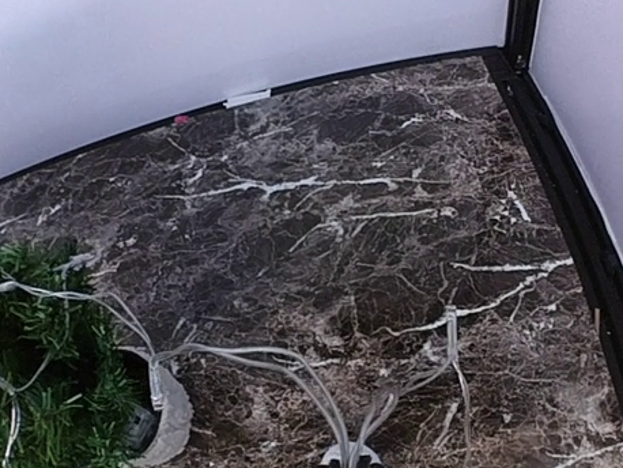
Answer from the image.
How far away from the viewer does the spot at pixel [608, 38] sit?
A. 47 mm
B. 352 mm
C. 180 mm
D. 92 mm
B
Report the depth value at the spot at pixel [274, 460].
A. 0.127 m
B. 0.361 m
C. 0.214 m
B
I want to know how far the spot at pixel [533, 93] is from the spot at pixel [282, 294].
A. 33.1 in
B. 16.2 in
B
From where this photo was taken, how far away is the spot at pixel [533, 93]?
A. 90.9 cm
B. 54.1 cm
B
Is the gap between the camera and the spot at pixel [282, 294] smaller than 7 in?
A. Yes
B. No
B
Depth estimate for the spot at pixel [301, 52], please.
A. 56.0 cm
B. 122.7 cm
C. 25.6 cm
A
